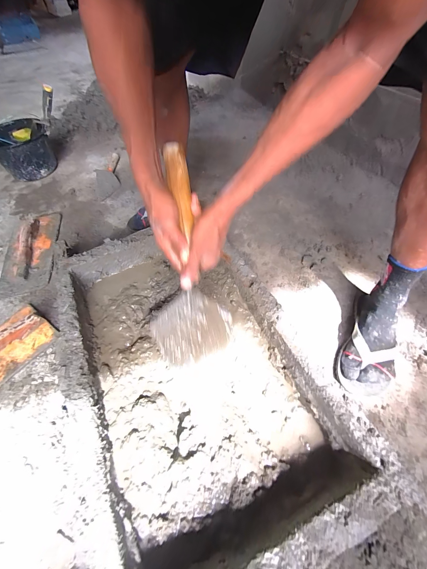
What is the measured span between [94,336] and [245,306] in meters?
0.36

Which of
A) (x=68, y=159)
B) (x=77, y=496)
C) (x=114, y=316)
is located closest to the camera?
(x=77, y=496)

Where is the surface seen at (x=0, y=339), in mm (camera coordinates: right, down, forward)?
(-490, 125, 533)

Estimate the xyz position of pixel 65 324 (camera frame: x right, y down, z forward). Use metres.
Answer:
(-0.318, 0.083, 0.503)

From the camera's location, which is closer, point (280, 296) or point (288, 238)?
point (280, 296)

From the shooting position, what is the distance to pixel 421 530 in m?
0.45

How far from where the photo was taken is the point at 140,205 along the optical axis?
87.3 centimetres

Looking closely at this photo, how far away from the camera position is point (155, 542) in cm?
40.4

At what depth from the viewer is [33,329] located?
59.3 centimetres

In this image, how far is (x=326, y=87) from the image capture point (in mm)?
264

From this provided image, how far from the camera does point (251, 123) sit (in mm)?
1189

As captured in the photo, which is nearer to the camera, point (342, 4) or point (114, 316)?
point (114, 316)

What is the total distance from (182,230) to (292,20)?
3.940 feet

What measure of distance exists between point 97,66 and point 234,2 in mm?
303

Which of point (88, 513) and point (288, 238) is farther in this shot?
point (288, 238)

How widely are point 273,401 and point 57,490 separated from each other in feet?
1.41

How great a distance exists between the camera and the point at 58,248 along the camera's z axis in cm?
62.0

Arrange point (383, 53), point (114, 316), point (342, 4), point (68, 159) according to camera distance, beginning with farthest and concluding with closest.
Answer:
point (68, 159)
point (342, 4)
point (114, 316)
point (383, 53)

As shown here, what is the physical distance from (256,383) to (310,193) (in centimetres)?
71.9

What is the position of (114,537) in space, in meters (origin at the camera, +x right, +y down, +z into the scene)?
(-0.135, 0.334, 0.342)

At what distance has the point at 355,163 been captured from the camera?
1.00 metres

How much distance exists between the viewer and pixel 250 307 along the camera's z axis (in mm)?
585

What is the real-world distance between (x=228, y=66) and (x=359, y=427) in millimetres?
710
